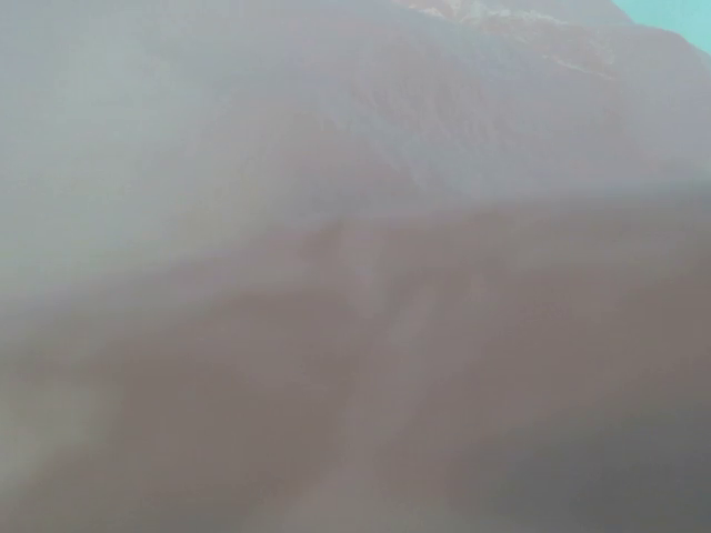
Prompt: Checking: how far is the spot at pixel <214, 42> from my camera right now?
a) 71.0 inches
b) 9.8 inches
c) 19.0 inches
d) 36.7 inches
Response: b) 9.8 inches

Prompt: Estimate how far from the lens the spot at pixel <90, 38> is.
a) 20.4 inches
b) 5.3 inches
c) 40.1 inches
d) 10.4 inches
Response: d) 10.4 inches

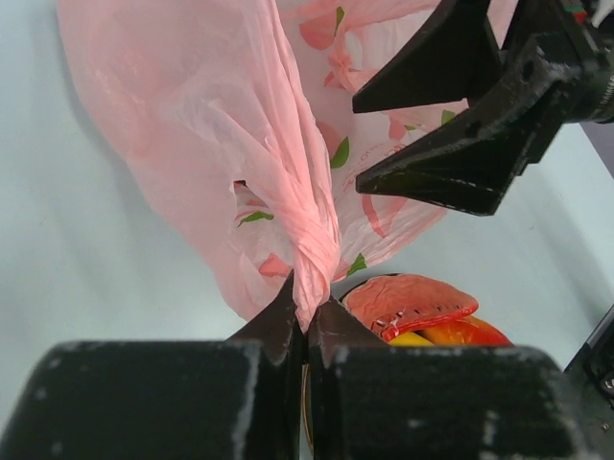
Prompt: Checking: how far is the spot at pixel <534, 82> from my camera right now?
a) 5.6 inches
b) 13.3 inches
c) 3.7 inches
d) 8.6 inches
Response: a) 5.6 inches

Prompt: Estimate how far from the lens the spot at pixel <418, 198> is.
a) 8.7 inches
b) 5.7 inches
Response: a) 8.7 inches

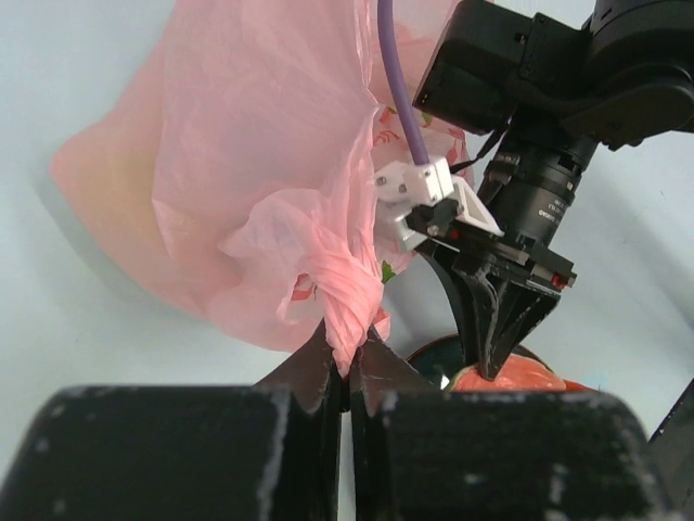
Prompt: Checking: how far is the spot at pixel <27, 380> from my camera right now?
a) 5.2 inches
b) 2.4 inches
c) 11.5 inches
d) 25.1 inches
Response: c) 11.5 inches

Prompt: Estimate how far from the lens the spot at pixel <569, 256> is.
a) 38.0 inches
b) 17.9 inches
Response: b) 17.9 inches

